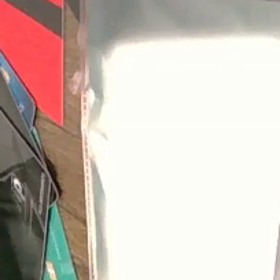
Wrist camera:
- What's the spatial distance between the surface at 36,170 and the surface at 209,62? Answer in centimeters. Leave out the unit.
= 14
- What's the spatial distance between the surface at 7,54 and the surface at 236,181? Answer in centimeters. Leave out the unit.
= 15
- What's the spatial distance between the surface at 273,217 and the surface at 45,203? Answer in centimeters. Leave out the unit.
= 15
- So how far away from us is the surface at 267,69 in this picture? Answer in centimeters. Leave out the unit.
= 12
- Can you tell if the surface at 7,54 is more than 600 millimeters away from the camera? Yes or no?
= No
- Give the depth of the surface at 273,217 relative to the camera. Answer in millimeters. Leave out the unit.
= 125
